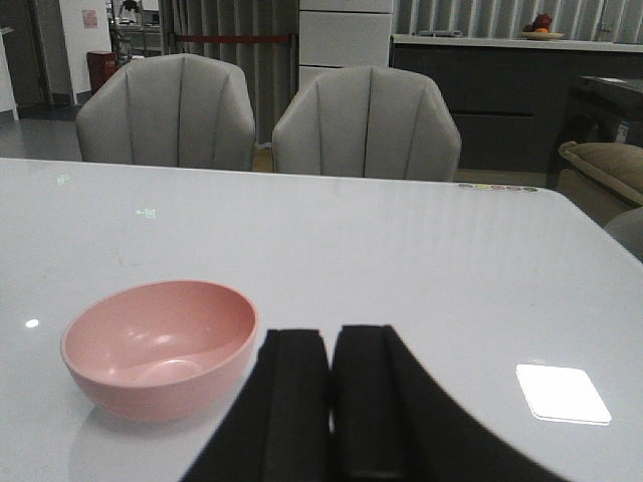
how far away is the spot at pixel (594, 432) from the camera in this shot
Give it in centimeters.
approx. 35.7 centimeters

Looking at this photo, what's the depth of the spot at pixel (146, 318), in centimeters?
approx. 41.1 centimeters

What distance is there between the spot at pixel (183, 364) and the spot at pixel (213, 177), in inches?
approx. 22.1 inches

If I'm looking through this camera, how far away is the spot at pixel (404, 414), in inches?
approx. 3.4 inches

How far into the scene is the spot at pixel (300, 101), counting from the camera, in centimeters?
approx. 128.0 centimeters

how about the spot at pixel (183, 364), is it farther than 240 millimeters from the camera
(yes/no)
yes

